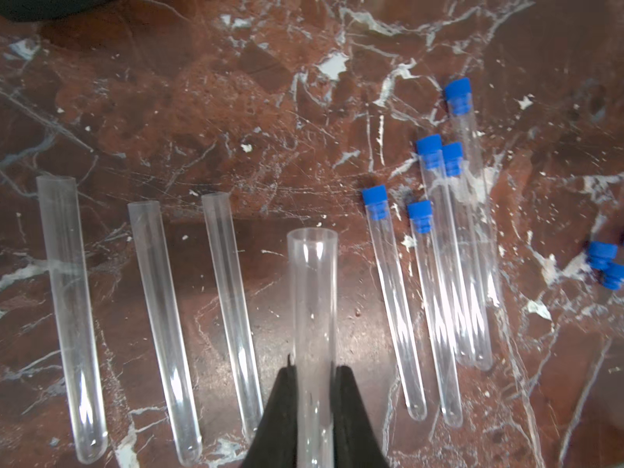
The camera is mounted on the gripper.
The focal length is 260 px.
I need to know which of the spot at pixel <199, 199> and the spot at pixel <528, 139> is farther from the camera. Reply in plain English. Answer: That's the spot at pixel <528, 139>.
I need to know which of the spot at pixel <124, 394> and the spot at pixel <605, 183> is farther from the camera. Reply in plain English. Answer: That's the spot at pixel <605, 183>.
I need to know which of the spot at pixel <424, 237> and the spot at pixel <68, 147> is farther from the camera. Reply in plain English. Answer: That's the spot at pixel <424, 237>.
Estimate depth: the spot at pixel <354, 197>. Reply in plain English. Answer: Close to 18.1cm.
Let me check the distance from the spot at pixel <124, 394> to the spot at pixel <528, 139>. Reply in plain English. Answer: 33.0cm or so.
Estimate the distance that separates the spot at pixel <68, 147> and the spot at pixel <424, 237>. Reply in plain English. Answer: Roughly 22.7cm.
